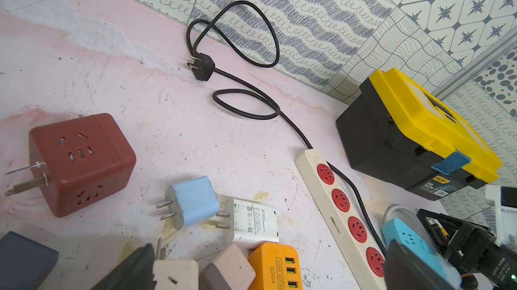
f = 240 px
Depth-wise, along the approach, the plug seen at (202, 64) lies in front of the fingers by 33.5 cm.
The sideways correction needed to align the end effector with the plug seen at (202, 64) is 11.3 cm left.
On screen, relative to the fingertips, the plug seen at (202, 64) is higher.
